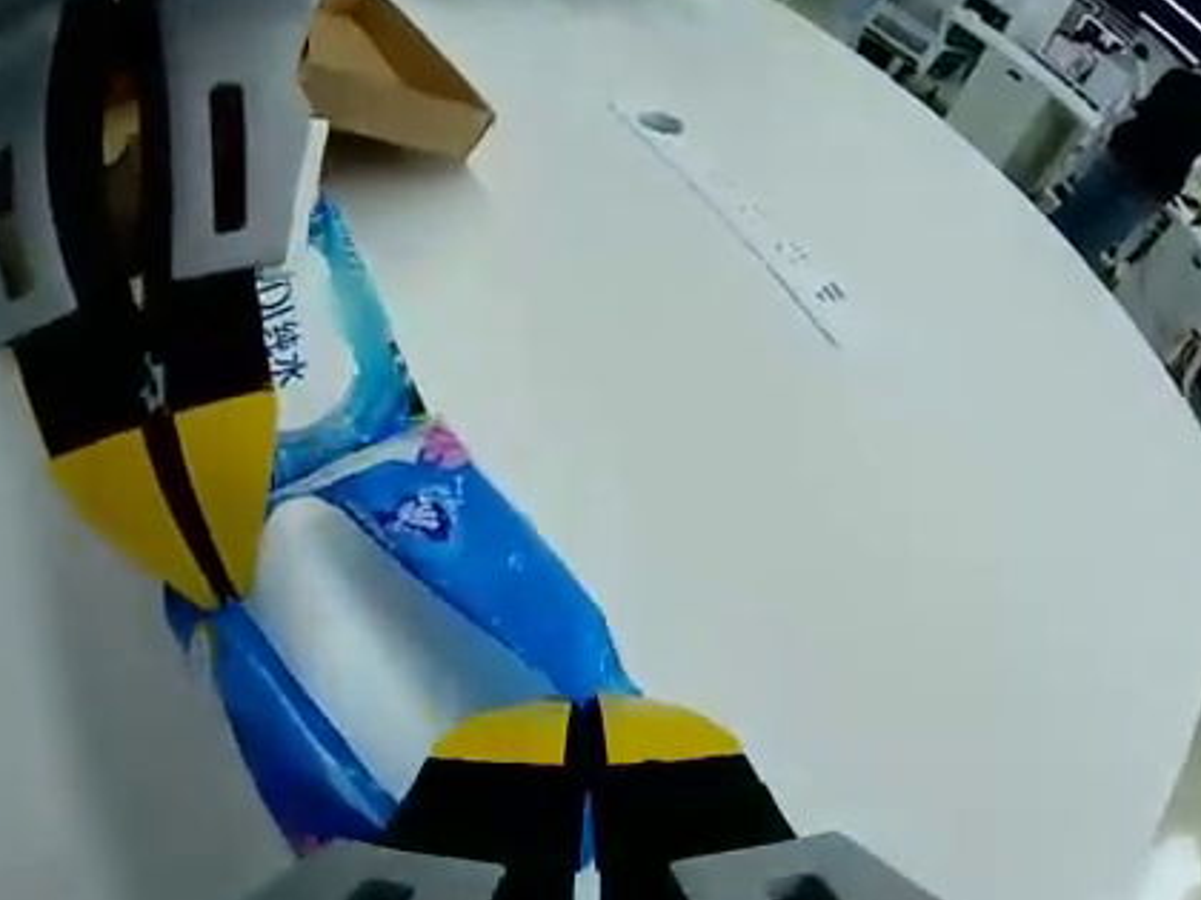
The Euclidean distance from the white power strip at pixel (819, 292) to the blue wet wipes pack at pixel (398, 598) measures 34.7cm.
